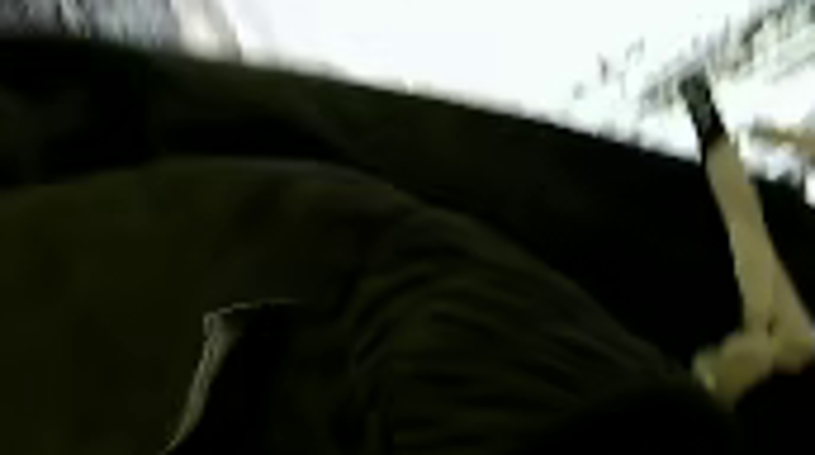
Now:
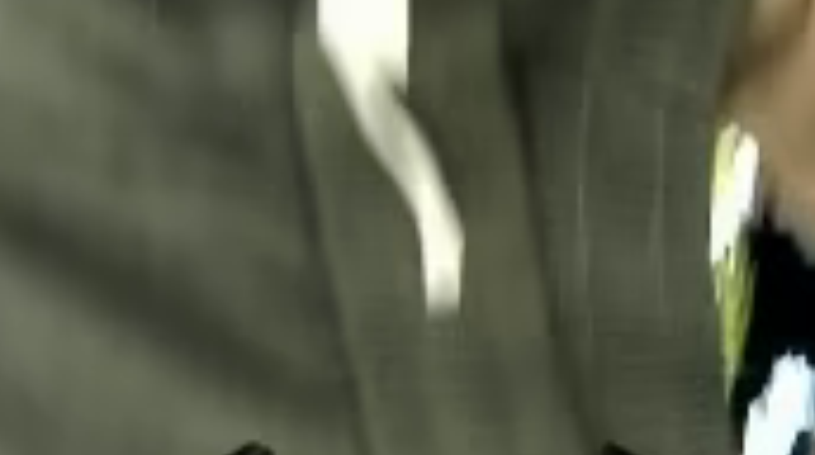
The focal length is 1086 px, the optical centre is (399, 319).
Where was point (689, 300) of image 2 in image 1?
out of view
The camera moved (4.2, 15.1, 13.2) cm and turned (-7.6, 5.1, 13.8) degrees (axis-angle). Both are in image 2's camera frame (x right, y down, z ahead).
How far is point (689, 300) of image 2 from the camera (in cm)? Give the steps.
Match in image 1: out of view, so can't triangulate
Depth ≈ 27.7 cm
